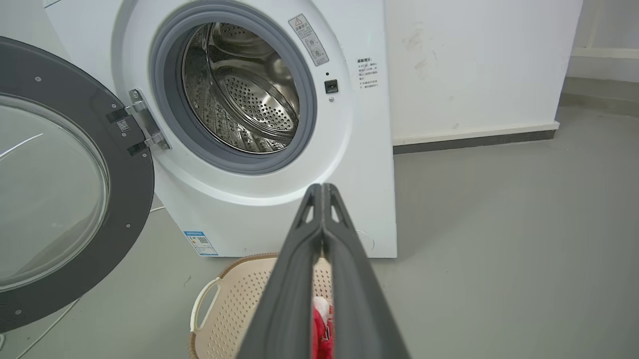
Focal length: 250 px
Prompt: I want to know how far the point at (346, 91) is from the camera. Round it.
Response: around 43 cm

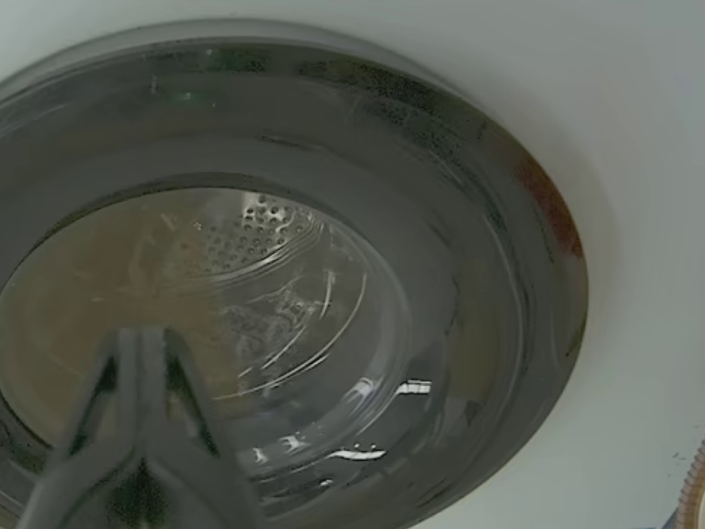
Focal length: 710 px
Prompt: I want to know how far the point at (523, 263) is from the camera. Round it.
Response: around 47 cm

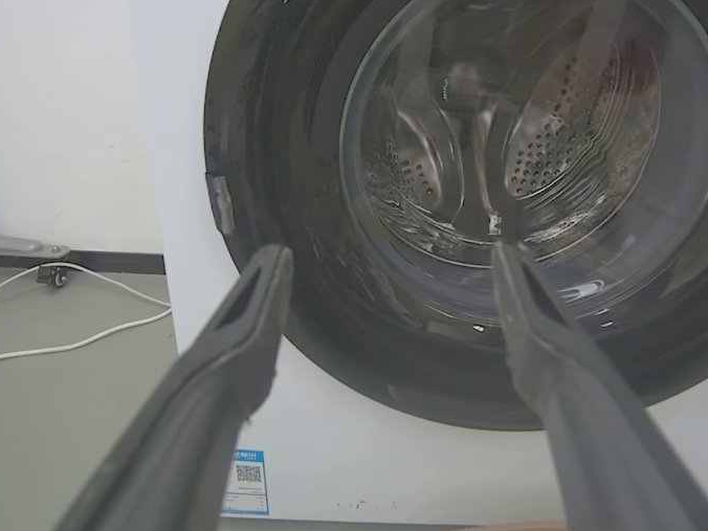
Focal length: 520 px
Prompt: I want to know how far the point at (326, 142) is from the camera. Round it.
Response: around 40 cm

